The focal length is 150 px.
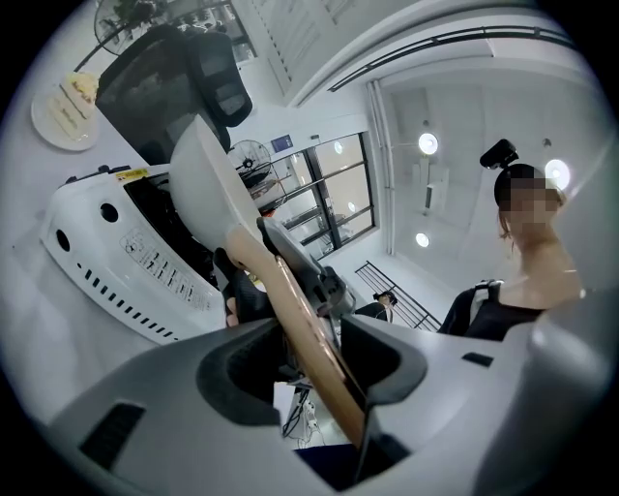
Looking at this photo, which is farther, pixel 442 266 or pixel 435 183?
pixel 442 266

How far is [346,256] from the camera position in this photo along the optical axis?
17.521 feet

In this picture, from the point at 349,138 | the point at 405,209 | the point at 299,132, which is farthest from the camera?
the point at 405,209

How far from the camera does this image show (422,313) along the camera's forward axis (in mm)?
3761

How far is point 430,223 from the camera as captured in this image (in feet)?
12.835

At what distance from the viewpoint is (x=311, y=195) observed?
3.974 meters

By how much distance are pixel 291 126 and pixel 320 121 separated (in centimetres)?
75.0

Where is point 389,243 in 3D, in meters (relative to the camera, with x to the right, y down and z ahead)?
(3.284, -0.222, 5.648)

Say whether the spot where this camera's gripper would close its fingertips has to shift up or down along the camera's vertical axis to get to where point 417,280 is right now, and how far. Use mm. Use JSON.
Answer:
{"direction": "down", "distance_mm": 1094}

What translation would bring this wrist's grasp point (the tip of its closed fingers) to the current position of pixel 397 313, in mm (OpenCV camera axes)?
(2805, 2007, 3959)

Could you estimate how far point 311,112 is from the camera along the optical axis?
266.5 centimetres

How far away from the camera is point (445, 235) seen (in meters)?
3.571

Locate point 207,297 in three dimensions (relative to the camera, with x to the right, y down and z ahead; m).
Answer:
(-0.160, 0.076, 0.196)

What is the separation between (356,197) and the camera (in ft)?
15.381

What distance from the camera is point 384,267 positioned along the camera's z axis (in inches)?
216.43

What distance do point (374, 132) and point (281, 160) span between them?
9.094 ft

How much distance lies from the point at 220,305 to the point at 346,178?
473.2 cm

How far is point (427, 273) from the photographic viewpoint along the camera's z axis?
181.54 inches

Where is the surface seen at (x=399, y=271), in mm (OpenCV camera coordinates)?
(3467, 878, 5117)

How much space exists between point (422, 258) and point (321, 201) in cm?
424.0

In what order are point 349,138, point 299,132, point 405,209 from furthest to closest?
1. point 405,209
2. point 349,138
3. point 299,132

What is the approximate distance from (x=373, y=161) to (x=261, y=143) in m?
3.220

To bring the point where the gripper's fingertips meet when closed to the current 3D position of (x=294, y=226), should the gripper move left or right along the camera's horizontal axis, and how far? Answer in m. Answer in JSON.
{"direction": "left", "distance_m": 0.460}

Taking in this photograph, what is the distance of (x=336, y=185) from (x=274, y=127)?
231.9cm

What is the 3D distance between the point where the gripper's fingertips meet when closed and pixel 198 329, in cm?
17.0

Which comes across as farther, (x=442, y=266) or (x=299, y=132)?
(x=442, y=266)
